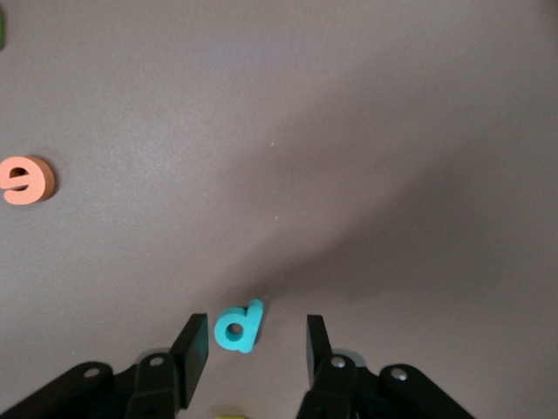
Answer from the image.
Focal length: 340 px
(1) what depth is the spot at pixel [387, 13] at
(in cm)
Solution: roughly 17.2 cm
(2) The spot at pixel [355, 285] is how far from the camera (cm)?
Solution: roughly 19.9 cm
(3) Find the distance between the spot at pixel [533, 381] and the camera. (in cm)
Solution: roughly 21.1 cm
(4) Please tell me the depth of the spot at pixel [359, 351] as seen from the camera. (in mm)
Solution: roughly 207 mm
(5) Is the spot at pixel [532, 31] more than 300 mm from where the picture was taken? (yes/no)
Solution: no
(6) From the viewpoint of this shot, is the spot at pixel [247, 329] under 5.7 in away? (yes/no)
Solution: no
